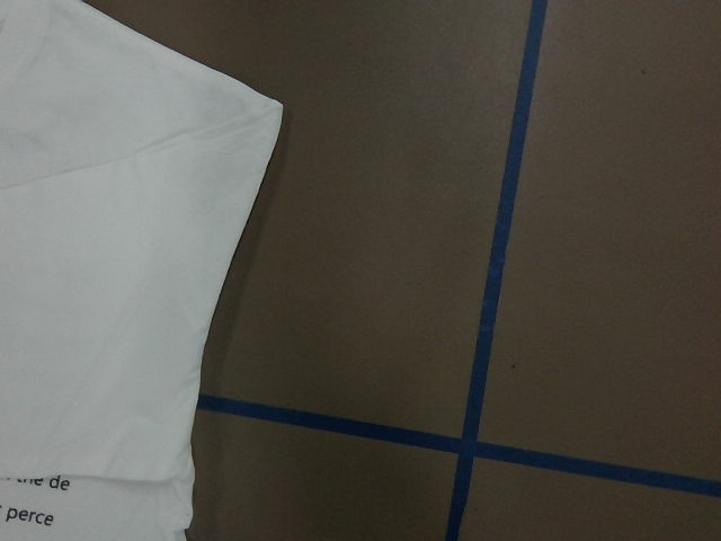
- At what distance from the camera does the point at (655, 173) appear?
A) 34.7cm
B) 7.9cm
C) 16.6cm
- A
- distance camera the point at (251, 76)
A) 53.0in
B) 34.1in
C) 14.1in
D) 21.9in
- C
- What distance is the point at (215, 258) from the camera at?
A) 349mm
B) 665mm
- A
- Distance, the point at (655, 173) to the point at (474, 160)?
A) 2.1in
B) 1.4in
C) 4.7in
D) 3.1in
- C
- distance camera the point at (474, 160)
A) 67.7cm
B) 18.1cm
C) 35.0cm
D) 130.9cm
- C
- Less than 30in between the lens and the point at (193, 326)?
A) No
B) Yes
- B
